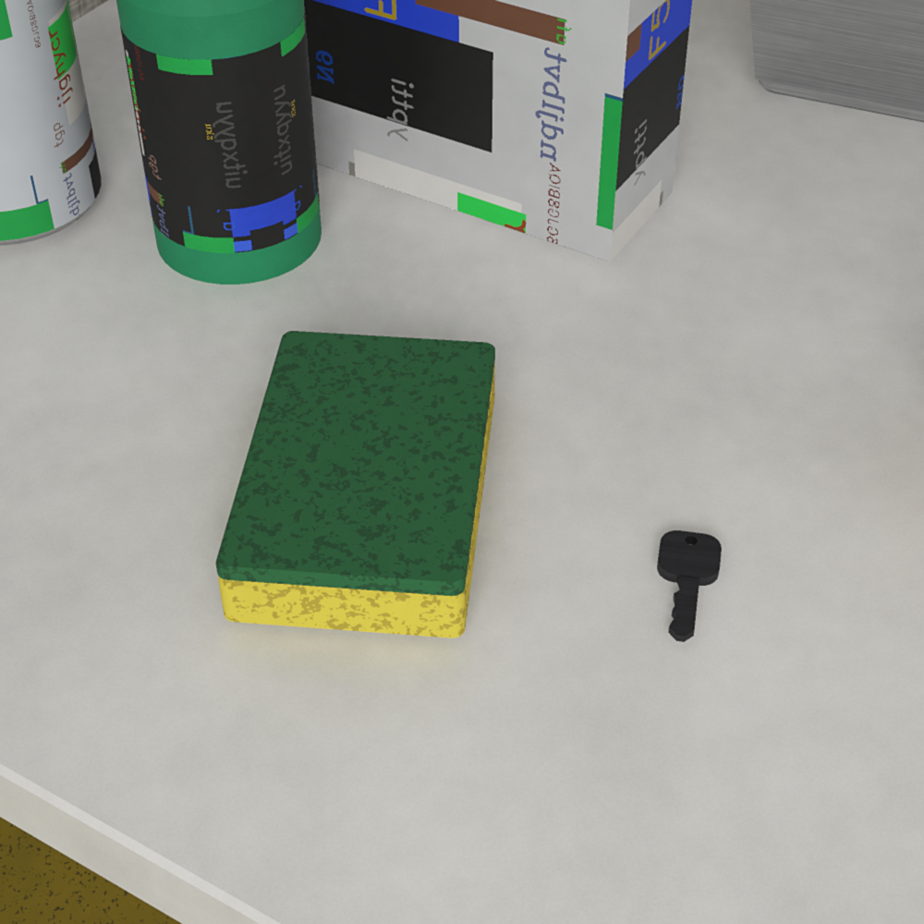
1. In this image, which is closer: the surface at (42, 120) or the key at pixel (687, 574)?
The key at pixel (687, 574).
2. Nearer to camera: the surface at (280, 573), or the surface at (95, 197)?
The surface at (280, 573).
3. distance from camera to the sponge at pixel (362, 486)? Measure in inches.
19.2 inches.
